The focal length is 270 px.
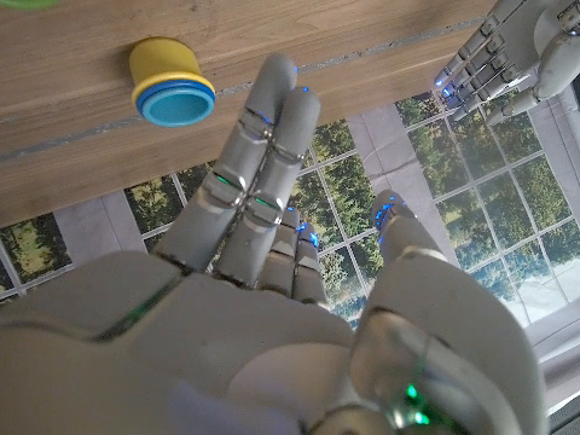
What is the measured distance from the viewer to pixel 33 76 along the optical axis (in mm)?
310

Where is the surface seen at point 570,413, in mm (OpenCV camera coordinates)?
(1391, 902, 1127)

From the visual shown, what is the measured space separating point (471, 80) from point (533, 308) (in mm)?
644

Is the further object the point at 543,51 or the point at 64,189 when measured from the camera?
the point at 64,189

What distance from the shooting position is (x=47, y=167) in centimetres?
47.9

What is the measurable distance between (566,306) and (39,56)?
1.119 meters

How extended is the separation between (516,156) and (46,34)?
95.4 centimetres

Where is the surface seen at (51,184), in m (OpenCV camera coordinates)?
(-0.410, -0.052, 0.538)

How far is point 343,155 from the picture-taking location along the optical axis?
695 millimetres

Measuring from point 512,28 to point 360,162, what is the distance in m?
0.407

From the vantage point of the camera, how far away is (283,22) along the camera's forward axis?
332mm

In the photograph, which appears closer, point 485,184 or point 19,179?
point 19,179

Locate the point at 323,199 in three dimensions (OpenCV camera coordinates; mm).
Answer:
(88, -41, 685)

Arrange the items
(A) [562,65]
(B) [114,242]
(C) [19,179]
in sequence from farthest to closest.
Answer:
(B) [114,242] → (C) [19,179] → (A) [562,65]

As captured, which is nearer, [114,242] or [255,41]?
[255,41]

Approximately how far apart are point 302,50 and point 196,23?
148mm

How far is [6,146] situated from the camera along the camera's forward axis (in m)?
0.402

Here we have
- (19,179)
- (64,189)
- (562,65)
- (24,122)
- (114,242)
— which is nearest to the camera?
(562,65)

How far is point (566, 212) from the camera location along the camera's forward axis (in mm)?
672

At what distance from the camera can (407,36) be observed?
0.434m

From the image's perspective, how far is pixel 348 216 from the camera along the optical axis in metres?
0.680

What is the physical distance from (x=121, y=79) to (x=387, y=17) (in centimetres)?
35.0

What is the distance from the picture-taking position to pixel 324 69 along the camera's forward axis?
1.492 feet
